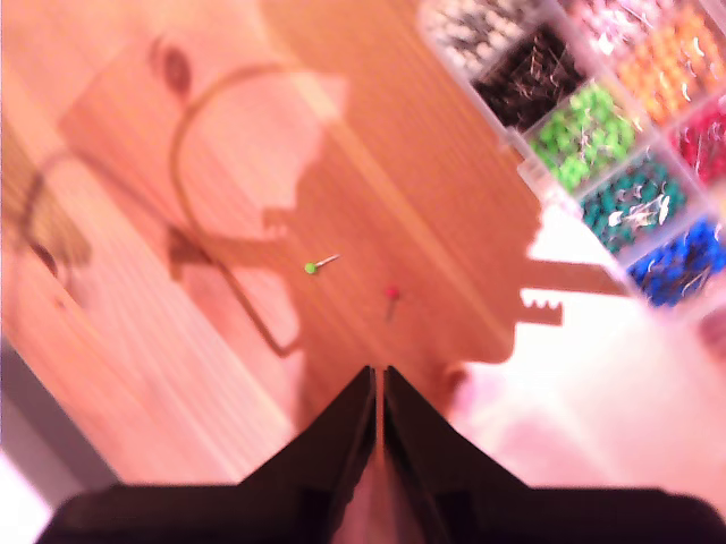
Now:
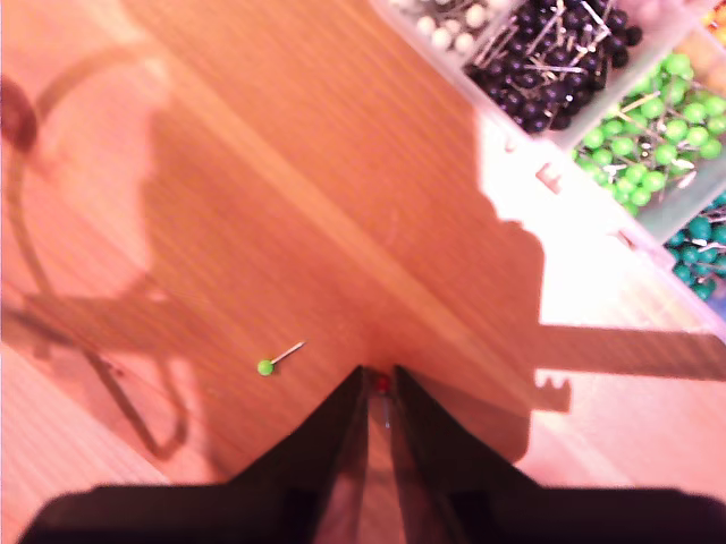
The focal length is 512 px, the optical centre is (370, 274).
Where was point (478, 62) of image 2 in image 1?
[480, 78]
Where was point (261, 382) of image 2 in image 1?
[305, 278]
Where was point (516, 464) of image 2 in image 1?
[473, 364]
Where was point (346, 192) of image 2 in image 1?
[385, 153]
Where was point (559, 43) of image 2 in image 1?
[531, 71]
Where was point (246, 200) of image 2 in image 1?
[318, 150]
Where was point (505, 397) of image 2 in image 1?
[471, 313]
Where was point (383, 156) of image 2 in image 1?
[413, 133]
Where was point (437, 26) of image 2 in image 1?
[457, 52]
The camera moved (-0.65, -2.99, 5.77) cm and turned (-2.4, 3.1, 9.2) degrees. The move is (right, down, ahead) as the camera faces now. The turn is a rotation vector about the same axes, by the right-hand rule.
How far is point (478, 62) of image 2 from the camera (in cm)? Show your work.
In image 1: (480, 78)
Lens distortion: small
Without the rotation = (480, 78) rotated by (2.4, -3.1, -9.2) degrees = (418, 42)
Disparity in x = 418 − 478 = -60 px
Pixels from centre = 418 − 370 = 48 px
Depth = (focal length × move right − pixels from centre × move ahead) ÷ disparity = (512 × (-0.65) − 48 × 5.77) ÷ (-60) = (-332.8 − 276.96) ÷ (-60) = -609.76 ÷ (-60) = 10.2 cm
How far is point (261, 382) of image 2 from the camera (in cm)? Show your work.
In image 1: (305, 278)
Lens distortion: small
Without the rotation = (305, 278) rotated by (2.4, -3.1, -9.2) degrees = (277, 269)
Disparity in y = 269 − 382 = -113 px
Pixels from centre = 269 − 274 = -5 px
Depth = (focal length × move down − pixels from centre × move ahead) ÷ disparity = (512 × (-2.99) − (-5) × 5.77) ÷ (-113) = (-1530.88 − (-28.85)) ÷ (-113) = -1502.03 ÷ (-113) = 13.3 cm
